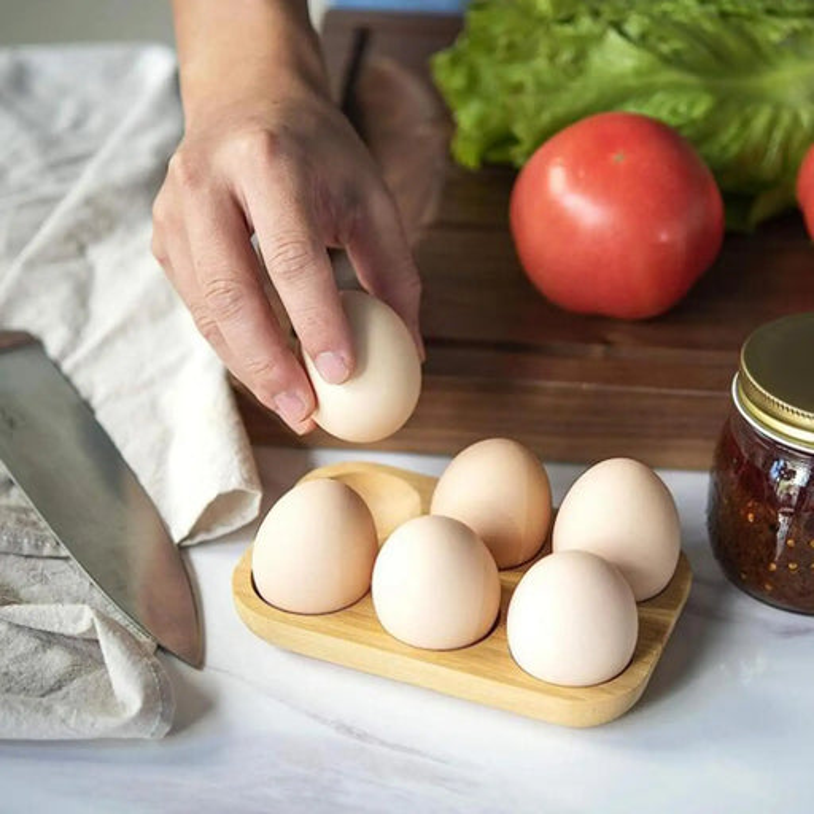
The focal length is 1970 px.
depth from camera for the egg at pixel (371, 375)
About 27.3 in
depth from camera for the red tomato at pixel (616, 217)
About 31.3 in
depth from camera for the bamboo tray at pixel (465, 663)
About 26.1 in
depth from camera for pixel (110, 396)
About 32.1 in
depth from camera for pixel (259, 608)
About 27.0 in
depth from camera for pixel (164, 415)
About 31.7 in
